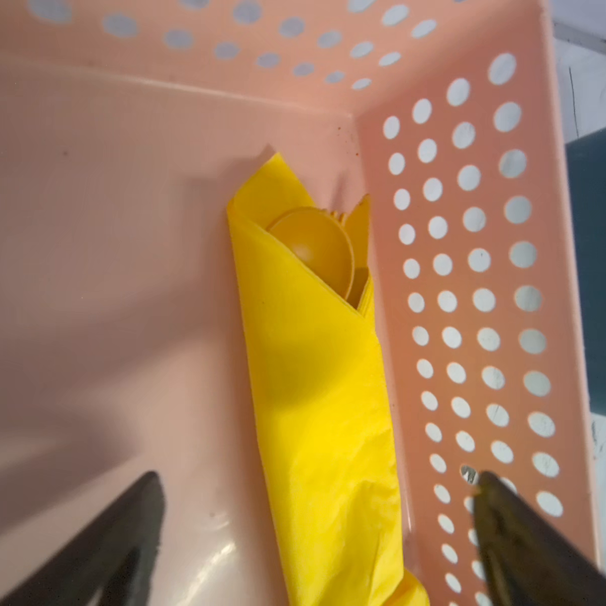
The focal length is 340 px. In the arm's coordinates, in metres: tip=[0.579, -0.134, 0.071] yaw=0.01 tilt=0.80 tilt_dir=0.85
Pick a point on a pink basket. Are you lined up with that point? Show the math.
Pink basket: at (474, 262)
Where the gripper would land, going straight down: (282, 471)
Error right in the image ≈ 0.069 m
Error up in the image ≈ 0.067 m
Image right, in the arm's axes = (cos(yaw), sin(yaw)) = (cos(0.01), sin(0.01)) = (1.000, 0.010)
Image up, in the arm's axes = (-sin(yaw), cos(yaw)) = (-0.010, 1.000)
Move = error right × image right + error up × image up = 0.069 × (1.000, 0.010) + 0.067 × (-0.010, 1.000) = (0.068, 0.068) m
Goal = tip + move = (0.579, -0.134) + (0.068, 0.068) = (0.647, -0.066) m
Length of the move = √(0.068² + 0.068²) = 0.096 m
Lined up (within 0.02 m)? 0.096 ≥ 0.02, so no
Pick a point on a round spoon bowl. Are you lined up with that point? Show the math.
Round spoon bowl: at (317, 246)
Where the gripper would land, going straight down: (282, 471)
Error right in the image ≈ 0.013 m
Error up in the image ≈ 0.072 m
Image right, in the arm's axes = (cos(yaw), sin(yaw)) = (cos(0.01), sin(0.01)) = (1.000, 0.010)
Image up, in the arm's axes = (-sin(yaw), cos(yaw)) = (-0.010, 1.000)
Move = error right × image right + error up × image up = 0.013 × (1.000, 0.010) + 0.072 × (-0.010, 1.000) = (0.012, 0.072) m
Goal = tip + move = (0.579, -0.134) + (0.012, 0.072) = (0.591, -0.062) m
Length of the move = √(0.012² + 0.072²) = 0.073 m
Lined up (within 0.02 m)? 0.073 ≥ 0.02, so no
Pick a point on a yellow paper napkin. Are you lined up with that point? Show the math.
Yellow paper napkin: at (317, 377)
Where the gripper would land, going straight down: (282, 471)
Error right in the image ≈ 0.012 m
Error up in the image ≈ 0.028 m
Image right, in the arm's axes = (cos(yaw), sin(yaw)) = (cos(0.01), sin(0.01)) = (1.000, 0.010)
Image up, in the arm's axes = (-sin(yaw), cos(yaw)) = (-0.010, 1.000)
Move = error right × image right + error up × image up = 0.012 × (1.000, 0.010) + 0.028 × (-0.010, 1.000) = (0.012, 0.028) m
Goal = tip + move = (0.579, -0.134) + (0.012, 0.028) = (0.591, -0.106) m
Length of the move = √(0.012² + 0.028²) = 0.030 m
Lined up (within 0.02 m)? 0.030 ≥ 0.02, so no
